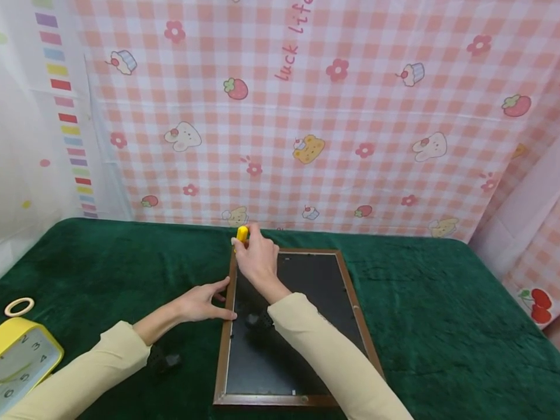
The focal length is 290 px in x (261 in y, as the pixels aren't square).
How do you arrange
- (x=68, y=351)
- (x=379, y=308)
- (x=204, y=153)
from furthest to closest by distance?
(x=204, y=153), (x=379, y=308), (x=68, y=351)

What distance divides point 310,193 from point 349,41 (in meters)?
0.328

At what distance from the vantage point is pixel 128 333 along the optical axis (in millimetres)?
360

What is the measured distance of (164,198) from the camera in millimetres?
677

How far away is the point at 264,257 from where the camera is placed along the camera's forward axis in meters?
0.455

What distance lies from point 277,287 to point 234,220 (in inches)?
13.25

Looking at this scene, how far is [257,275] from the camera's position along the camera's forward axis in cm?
43.5

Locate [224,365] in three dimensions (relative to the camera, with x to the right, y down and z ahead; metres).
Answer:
(-0.080, 0.249, 0.417)

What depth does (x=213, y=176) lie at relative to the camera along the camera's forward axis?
65.2cm

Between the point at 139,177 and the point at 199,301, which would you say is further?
the point at 139,177

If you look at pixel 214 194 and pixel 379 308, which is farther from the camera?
pixel 214 194

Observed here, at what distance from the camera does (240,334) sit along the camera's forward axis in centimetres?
46.4

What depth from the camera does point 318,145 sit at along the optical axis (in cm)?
60.7

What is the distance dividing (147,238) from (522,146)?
0.863 m

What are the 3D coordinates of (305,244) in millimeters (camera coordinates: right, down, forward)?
(58, 91, 691)

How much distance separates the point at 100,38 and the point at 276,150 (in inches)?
14.60

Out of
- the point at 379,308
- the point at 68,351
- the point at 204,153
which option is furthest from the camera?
the point at 204,153

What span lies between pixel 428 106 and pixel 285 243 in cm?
42.4

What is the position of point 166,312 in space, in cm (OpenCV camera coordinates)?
(-16.0, 16.1, 40.2)

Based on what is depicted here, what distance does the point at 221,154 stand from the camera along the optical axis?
2.038 feet

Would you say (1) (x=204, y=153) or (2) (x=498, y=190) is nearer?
(1) (x=204, y=153)

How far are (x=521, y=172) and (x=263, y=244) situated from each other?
60.6cm

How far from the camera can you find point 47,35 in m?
0.461
